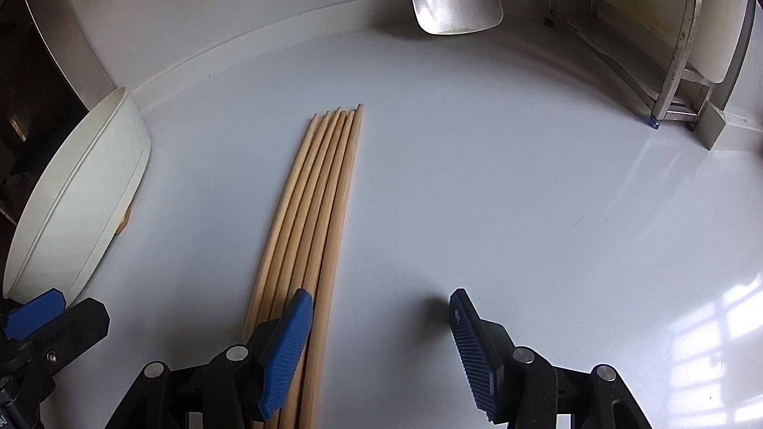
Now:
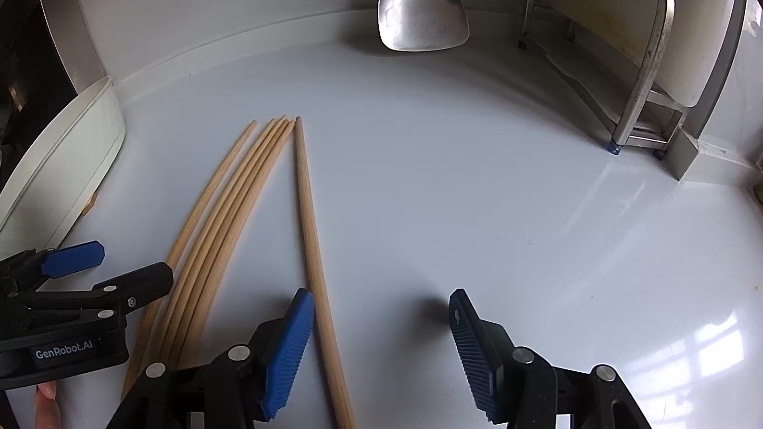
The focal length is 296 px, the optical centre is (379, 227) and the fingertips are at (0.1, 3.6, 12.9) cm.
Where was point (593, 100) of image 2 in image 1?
[631, 78]
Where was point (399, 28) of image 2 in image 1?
[435, 11]
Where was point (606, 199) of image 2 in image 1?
[642, 175]
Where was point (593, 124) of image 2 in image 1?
[633, 100]
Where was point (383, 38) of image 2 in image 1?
[420, 22]
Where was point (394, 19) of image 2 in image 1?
[429, 3]
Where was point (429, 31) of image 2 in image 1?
[465, 14]
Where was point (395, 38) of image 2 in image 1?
[432, 22]
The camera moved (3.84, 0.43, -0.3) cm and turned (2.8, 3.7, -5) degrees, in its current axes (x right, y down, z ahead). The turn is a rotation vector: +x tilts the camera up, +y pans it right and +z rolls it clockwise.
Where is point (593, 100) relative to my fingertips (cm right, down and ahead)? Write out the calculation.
Match in image 1: (631, 78)
Lens distortion: too large to triangulate
Depth ~ 18.7 cm
Right of the camera ~ 18.3 cm
Down from the camera ~ -10.9 cm
From the fingertips = (right, down, depth) - fingertips = (18.3, -10.9, 18.7) - (0.1, 3.6, 12.9) = (18.2, -14.5, 5.8) cm
Between the fingers? no
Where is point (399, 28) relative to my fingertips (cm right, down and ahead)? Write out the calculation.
Match in image 1: (435, 11)
Lens distortion: too large to triangulate
Depth ~ 24.8 cm
Right of the camera ~ 2.0 cm
Down from the camera ~ -20.0 cm
From the fingertips = (right, down, depth) - fingertips = (2.0, -20.0, 24.8) - (0.1, 3.6, 12.9) = (1.9, -23.6, 11.9) cm
Between the fingers? no
